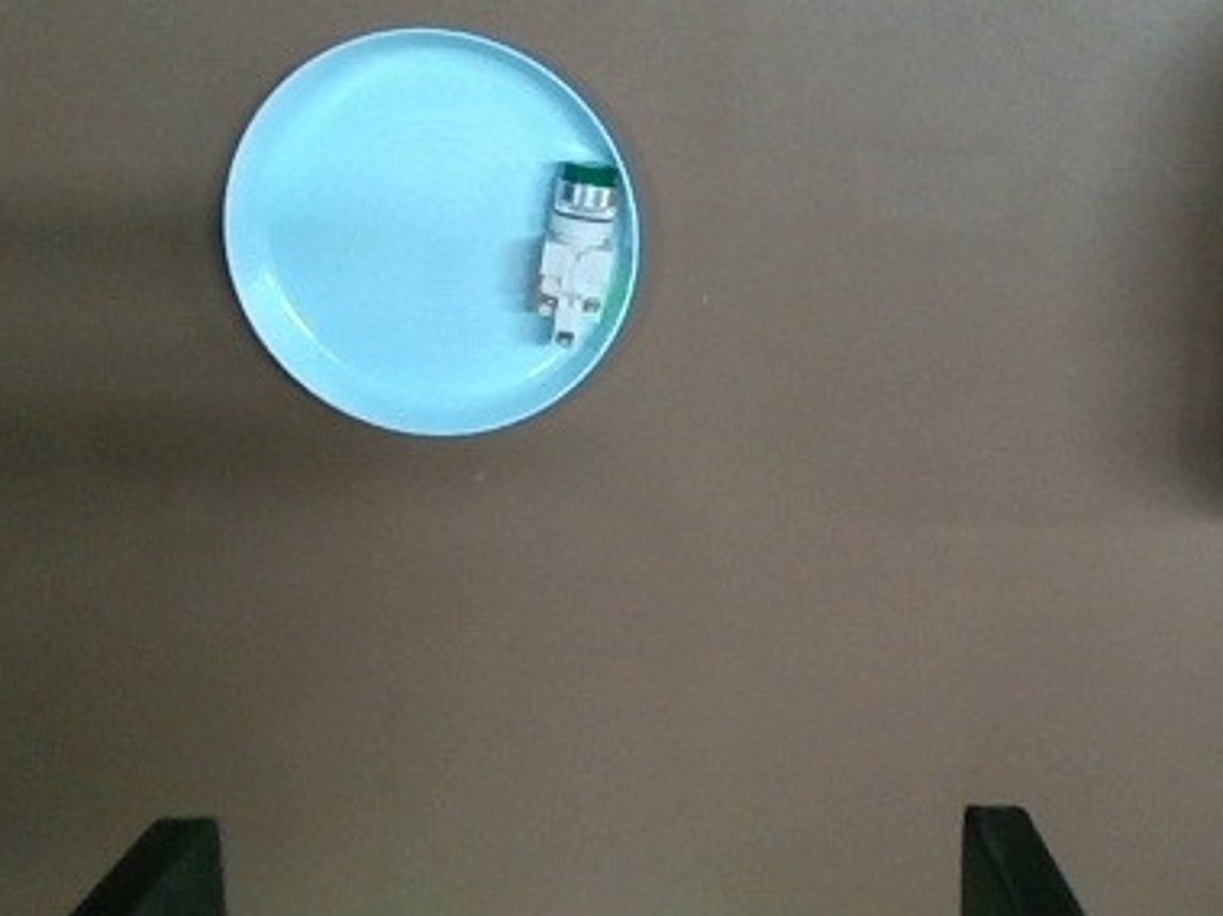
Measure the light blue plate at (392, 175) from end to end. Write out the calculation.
Actual span: about 18.4 cm
Endpoints: (227, 232), (637, 232)
Span in the image = 637 - 227 = 410 px
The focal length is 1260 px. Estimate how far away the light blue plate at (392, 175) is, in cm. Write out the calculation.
Distance = focal length * actual span / span in the image = 1260 * 18.4 / 410 = 56.5 cm
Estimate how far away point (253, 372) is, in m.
0.594
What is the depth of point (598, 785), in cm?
66.5
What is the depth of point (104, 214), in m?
0.570
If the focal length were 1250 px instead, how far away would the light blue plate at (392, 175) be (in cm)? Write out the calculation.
Distance = focal length * actual span / span in the image = 1250 * 18.4 / 410 = 56.1 cm
